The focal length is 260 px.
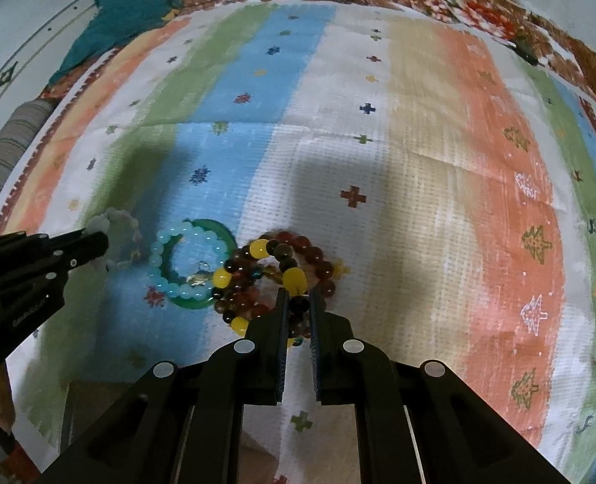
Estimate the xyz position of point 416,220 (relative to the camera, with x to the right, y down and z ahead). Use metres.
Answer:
(0.092, -0.016, 0.189)

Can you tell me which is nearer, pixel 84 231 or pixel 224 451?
pixel 224 451

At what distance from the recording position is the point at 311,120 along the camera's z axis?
235 mm

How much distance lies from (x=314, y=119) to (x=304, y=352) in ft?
0.678

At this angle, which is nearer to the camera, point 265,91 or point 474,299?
point 474,299

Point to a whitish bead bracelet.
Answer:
[119, 234]

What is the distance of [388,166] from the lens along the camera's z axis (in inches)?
8.07

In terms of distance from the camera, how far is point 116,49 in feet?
1.377

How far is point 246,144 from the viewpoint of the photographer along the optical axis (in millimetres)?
232

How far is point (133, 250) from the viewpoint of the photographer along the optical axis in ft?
0.679

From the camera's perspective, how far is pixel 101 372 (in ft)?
0.542

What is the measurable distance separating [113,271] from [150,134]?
0.166m

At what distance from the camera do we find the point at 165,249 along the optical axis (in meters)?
0.204

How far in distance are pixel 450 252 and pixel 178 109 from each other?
1.091ft

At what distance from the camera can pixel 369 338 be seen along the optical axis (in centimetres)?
16.4

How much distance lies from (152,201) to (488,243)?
1.008 feet

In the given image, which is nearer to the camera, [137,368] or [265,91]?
[137,368]

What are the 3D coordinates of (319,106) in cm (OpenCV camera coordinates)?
(2.2, -13.9, 24.2)
